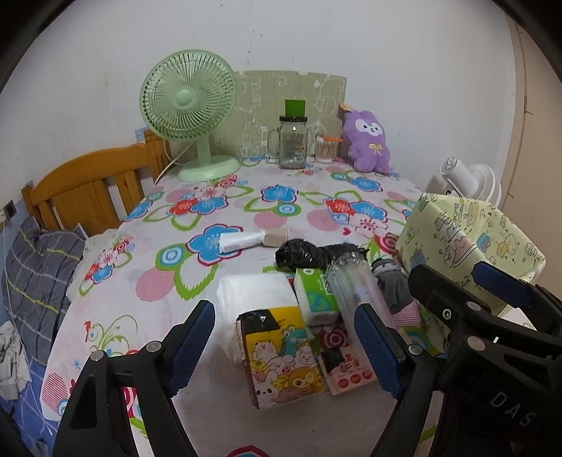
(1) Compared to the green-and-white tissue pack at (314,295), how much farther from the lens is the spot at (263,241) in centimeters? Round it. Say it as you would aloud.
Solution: nine centimetres
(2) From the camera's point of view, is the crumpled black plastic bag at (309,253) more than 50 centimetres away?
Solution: nope
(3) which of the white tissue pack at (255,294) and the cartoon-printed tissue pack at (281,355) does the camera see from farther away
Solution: the white tissue pack
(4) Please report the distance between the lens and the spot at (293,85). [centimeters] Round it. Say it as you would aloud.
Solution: fifty-two centimetres
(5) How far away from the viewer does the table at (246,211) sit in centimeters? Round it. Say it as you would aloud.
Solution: thirty-six centimetres
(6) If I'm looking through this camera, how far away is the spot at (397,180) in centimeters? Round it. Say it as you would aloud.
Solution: fifty-three centimetres
